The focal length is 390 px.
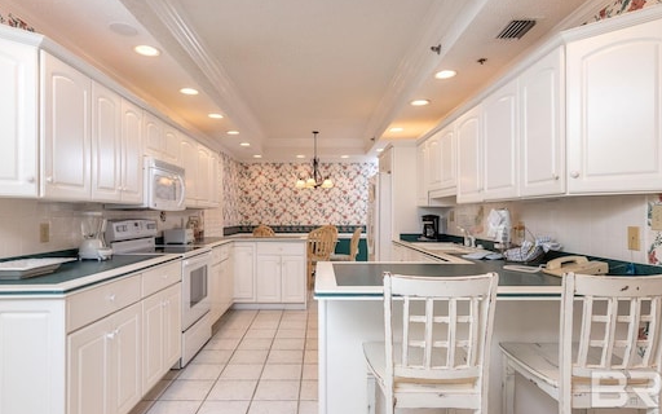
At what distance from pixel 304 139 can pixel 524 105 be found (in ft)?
14.8

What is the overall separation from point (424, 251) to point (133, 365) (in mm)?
2424

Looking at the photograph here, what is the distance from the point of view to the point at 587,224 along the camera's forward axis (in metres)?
2.10

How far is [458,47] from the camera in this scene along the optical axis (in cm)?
240

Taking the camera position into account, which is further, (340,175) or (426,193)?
(340,175)

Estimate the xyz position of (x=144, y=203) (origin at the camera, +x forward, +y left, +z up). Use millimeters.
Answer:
(3005, 1426, 20)

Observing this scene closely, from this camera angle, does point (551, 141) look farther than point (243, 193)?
No

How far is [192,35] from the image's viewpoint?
9.16 feet

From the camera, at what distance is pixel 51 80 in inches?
75.6

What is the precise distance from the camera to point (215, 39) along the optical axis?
9.66ft

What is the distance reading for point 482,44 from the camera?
7.76 feet

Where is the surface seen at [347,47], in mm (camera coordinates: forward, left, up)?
(3076, -132, 1249)

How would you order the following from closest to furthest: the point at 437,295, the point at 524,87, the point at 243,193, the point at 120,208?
the point at 437,295 < the point at 524,87 < the point at 120,208 < the point at 243,193

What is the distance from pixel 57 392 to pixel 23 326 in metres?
0.31

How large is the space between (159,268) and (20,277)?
0.87 meters

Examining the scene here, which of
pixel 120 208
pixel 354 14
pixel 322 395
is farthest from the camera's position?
pixel 120 208

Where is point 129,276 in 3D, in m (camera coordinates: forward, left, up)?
(2.17, 1.11, -0.39)

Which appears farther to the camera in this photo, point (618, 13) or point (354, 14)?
point (354, 14)

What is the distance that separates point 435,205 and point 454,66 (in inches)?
69.3

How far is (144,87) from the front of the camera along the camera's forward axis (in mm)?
3252

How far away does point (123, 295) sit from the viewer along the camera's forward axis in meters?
2.09

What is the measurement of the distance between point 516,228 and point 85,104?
9.76 feet

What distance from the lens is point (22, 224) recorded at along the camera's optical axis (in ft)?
7.12
